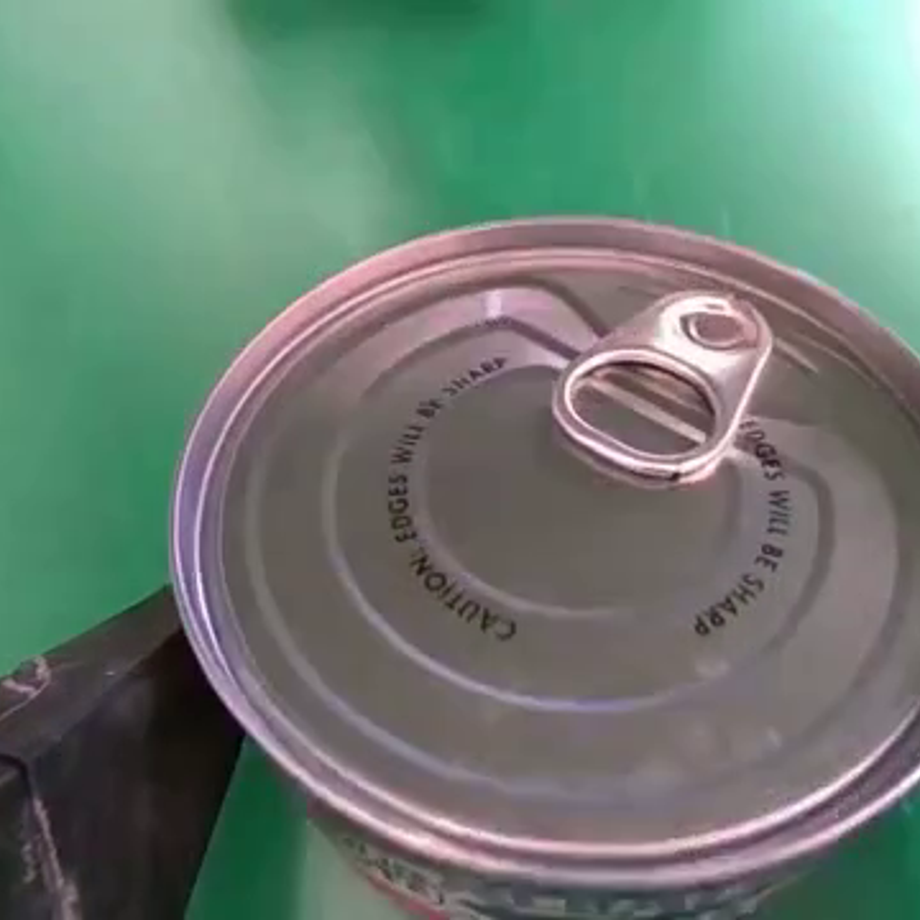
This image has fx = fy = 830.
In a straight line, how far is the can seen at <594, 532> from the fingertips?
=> About 3 centimetres.
